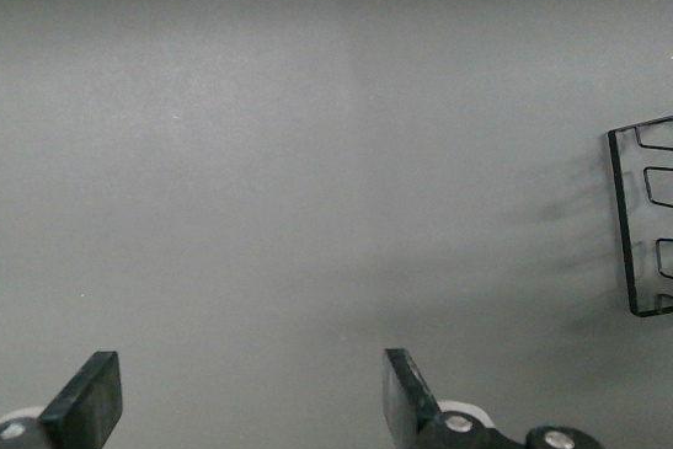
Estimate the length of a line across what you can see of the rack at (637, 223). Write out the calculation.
True size: about 23.1 cm
Opposite edges: (639, 123), (639, 316)
Apparent size = 316 - 123 = 193 px
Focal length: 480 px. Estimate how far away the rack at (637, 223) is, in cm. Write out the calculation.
Depth = focal length * true size / apparent size = 480 * 23.1 / 193 = 57.5 cm
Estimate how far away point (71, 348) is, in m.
0.597
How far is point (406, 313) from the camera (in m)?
0.580
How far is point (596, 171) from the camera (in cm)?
55.8
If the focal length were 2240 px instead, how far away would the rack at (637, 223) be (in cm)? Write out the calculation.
Depth = focal length * true size / apparent size = 2240 * 23.1 / 193 = 268.1 cm
